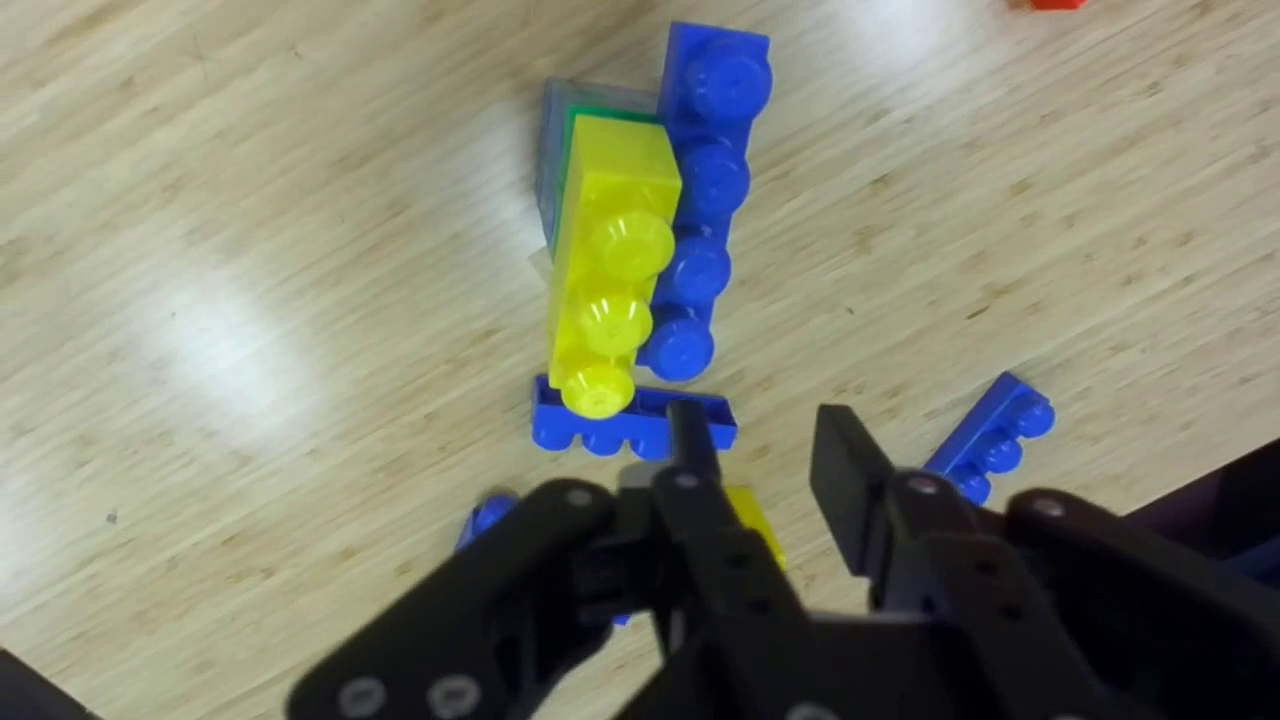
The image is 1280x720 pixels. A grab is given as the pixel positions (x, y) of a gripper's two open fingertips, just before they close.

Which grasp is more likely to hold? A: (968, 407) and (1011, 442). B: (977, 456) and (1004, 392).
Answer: A

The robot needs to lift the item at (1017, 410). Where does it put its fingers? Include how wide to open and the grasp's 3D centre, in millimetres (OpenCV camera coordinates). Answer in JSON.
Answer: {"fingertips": [[960, 479], [1024, 372]], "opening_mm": 90, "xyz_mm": [248, 45, 519]}

